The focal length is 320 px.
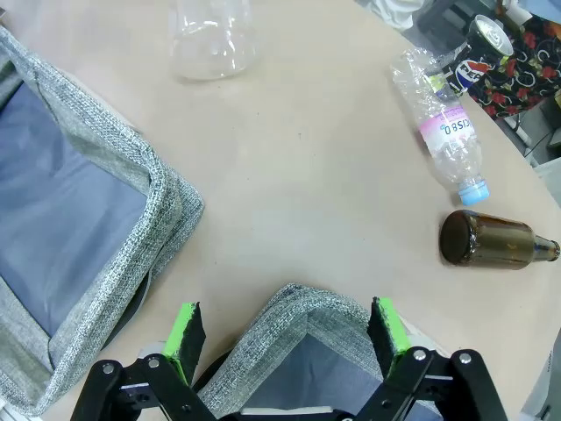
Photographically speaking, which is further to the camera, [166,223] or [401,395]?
[166,223]

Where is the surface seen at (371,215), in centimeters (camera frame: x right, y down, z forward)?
(8.4, -0.2, 28.6)

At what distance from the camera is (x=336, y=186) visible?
0.285 metres

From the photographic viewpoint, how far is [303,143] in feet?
0.943

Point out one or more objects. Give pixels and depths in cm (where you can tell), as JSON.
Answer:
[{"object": "tabletop", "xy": [307, 167], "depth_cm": 28.4}, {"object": "clear plastic bottle", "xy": [447, 132]}, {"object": "blue can", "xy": [479, 53]}, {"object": "Can basket", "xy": [338, 309], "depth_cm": 18.2}, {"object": "brown bottle", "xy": [495, 242], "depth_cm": 24.9}]

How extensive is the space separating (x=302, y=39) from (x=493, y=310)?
0.373 m

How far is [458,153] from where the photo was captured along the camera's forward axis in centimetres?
28.4

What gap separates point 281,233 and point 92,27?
324 mm

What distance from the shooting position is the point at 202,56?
0.941 feet

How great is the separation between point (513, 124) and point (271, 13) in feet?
5.663

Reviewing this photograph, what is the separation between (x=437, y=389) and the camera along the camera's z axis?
86 mm

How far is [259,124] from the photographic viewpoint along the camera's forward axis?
284 mm

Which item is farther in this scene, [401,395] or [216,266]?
[216,266]

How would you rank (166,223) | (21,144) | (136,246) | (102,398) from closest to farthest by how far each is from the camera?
1. (102,398)
2. (136,246)
3. (166,223)
4. (21,144)

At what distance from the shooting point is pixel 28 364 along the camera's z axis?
0.198 metres

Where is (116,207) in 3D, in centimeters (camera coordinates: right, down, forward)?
(-14.4, -0.9, 25.1)

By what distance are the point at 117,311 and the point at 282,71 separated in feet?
0.862

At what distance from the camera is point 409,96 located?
304 millimetres
